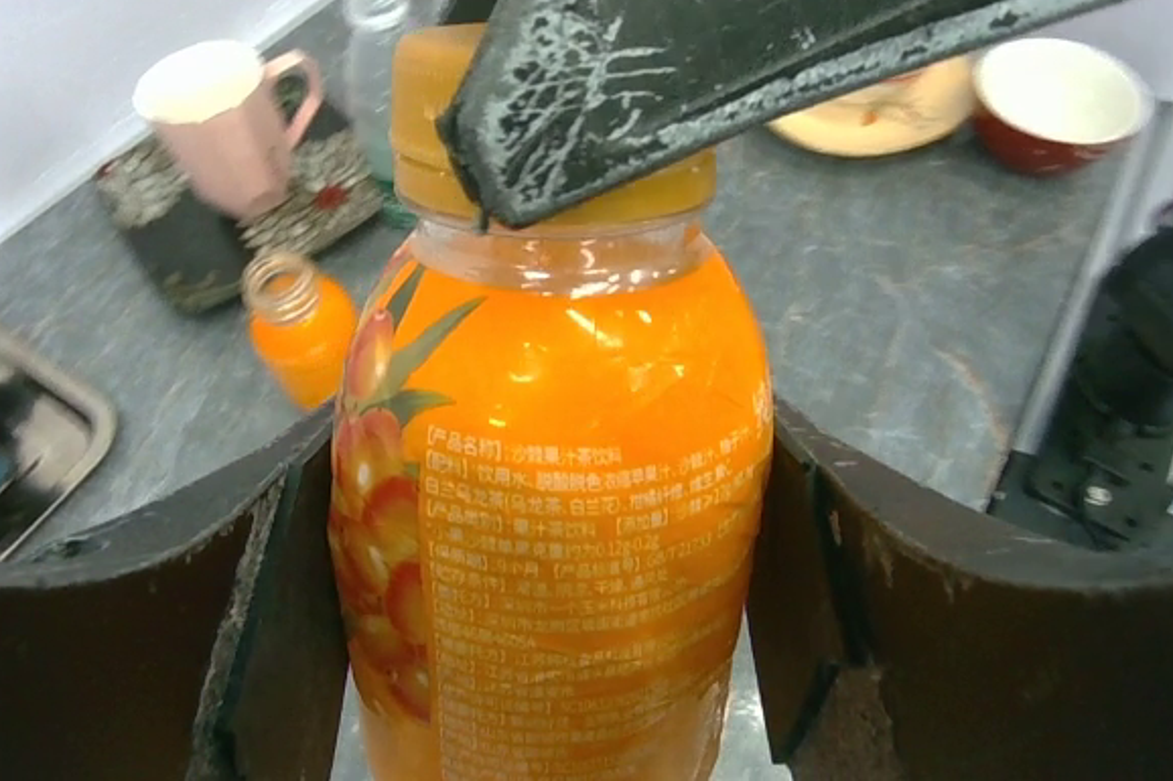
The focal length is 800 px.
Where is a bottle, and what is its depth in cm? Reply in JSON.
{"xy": [550, 437], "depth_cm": 8.7}
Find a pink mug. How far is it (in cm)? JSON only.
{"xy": [203, 96], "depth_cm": 55.4}
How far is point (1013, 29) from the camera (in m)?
0.076
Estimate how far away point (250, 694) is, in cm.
7.4
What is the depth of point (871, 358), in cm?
53.0
